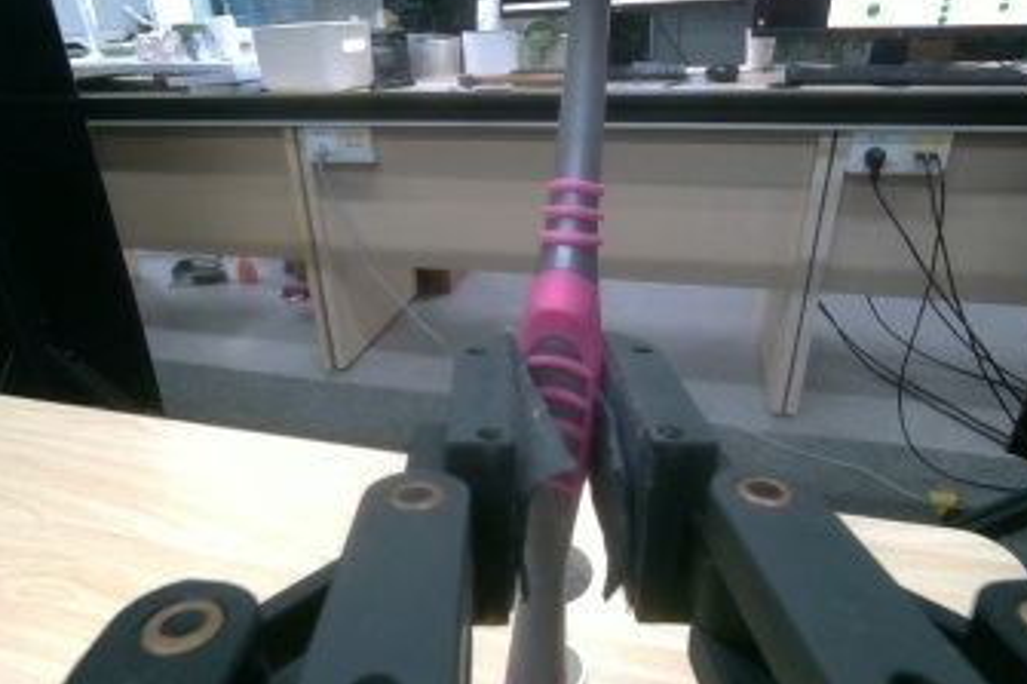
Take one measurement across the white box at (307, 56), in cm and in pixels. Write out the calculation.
True size ~ 24.7 cm
Opposite edges: (259, 56), (369, 56)
Size in the image = 369 - 259 = 110 px
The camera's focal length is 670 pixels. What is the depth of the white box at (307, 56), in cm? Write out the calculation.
Distance = focal length * true size / size in the image = 670 * 24.7 / 110 = 150.4 cm
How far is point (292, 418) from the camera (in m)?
1.684
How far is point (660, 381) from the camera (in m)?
0.090
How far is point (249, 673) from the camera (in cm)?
5.6
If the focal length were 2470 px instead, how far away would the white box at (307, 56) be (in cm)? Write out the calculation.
Distance = focal length * true size / size in the image = 2470 * 24.7 / 110 = 554.6 cm
